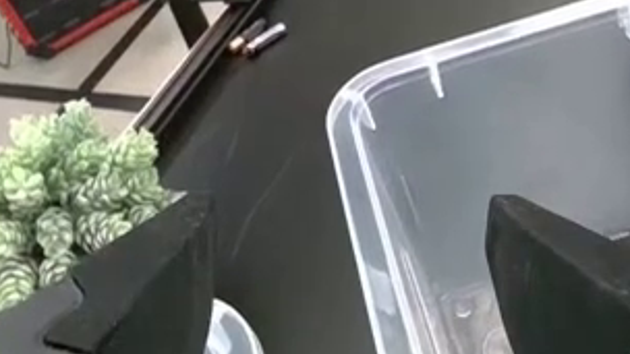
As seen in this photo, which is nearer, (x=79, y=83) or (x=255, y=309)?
(x=255, y=309)

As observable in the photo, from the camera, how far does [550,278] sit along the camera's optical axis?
8.7 centimetres

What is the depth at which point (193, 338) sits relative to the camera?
94 mm

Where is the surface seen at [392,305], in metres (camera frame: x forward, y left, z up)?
(0.225, -0.025, -0.041)

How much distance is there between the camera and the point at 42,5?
7.505 ft

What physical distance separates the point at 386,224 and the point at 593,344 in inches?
6.89

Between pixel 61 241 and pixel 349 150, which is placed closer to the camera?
pixel 349 150

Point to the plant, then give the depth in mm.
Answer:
(30, 199), 337 mm

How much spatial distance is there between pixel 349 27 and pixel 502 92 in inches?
12.47

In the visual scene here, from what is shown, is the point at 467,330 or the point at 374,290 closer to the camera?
the point at 374,290

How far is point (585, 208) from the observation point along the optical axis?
358mm

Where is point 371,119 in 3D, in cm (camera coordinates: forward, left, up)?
(30.0, -2.5, 2.6)

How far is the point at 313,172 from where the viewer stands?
490 mm

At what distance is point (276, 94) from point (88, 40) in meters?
2.032

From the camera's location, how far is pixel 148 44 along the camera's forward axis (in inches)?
88.58

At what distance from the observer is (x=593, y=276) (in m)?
0.078

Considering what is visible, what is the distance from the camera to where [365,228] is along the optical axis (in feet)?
0.813

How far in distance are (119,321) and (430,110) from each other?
25.2 cm
